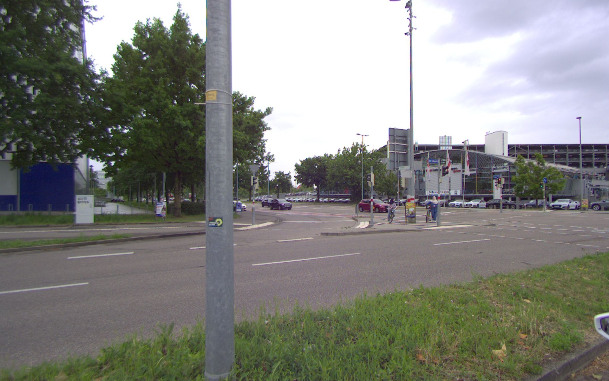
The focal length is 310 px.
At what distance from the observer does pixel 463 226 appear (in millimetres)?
15518

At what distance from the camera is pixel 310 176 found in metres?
72.4

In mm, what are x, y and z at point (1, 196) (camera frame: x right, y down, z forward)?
(-28182, 332, 28833)

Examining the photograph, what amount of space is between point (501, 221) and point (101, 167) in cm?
2644

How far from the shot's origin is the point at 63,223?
15533 mm

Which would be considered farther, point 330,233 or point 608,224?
point 608,224

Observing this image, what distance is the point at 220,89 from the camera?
6.77 ft

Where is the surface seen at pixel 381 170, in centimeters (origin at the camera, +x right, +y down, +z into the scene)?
(1342, -397, 5629)

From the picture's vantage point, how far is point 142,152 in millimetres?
24394

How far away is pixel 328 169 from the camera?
64116mm

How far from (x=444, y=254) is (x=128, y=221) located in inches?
649

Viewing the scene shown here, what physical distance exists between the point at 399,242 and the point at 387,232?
2.59 meters

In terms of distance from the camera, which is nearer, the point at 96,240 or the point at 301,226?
the point at 96,240

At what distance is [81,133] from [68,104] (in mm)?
6967

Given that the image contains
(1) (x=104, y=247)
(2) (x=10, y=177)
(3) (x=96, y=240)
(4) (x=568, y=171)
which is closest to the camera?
(1) (x=104, y=247)

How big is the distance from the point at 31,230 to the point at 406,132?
2105 cm

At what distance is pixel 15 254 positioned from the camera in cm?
835

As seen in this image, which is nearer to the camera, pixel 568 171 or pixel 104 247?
pixel 104 247

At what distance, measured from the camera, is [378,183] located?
57.6 meters

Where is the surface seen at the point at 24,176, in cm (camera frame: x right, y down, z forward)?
(-2691, -148, 2974)

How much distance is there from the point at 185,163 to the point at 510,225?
852 inches

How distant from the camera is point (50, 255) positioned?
8118 mm

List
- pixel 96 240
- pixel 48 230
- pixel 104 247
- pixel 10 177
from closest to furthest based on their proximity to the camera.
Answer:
pixel 104 247
pixel 96 240
pixel 48 230
pixel 10 177
